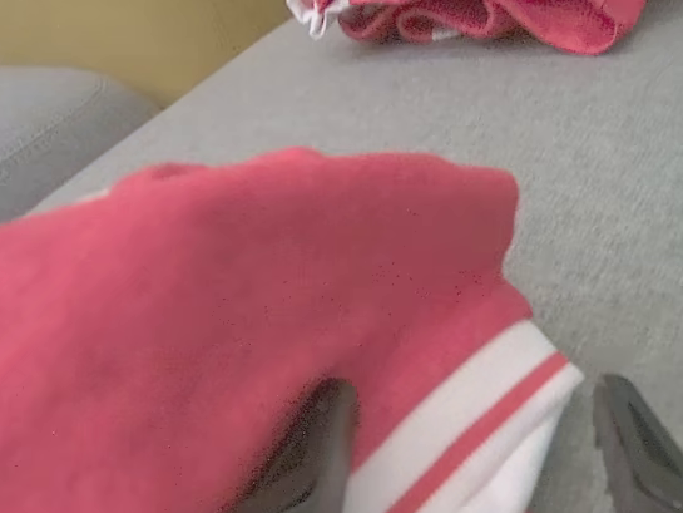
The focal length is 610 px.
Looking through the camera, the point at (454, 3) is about 27 cm away.
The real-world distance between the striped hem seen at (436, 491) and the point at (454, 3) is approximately 22 cm.
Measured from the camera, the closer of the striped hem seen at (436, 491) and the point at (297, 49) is the striped hem seen at (436, 491).
